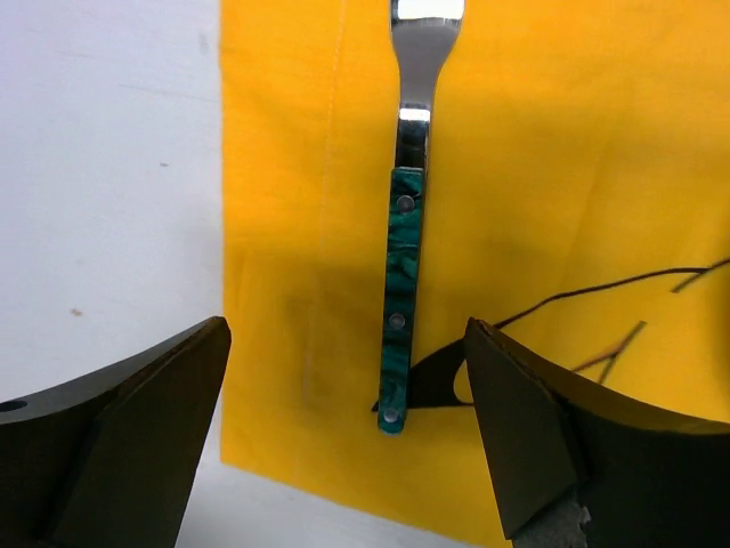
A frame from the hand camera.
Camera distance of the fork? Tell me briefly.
5.7 in from the camera.

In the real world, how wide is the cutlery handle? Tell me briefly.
Close to 0.5 in.

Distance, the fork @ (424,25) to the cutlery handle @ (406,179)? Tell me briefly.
Somewhere around 2.0 in.

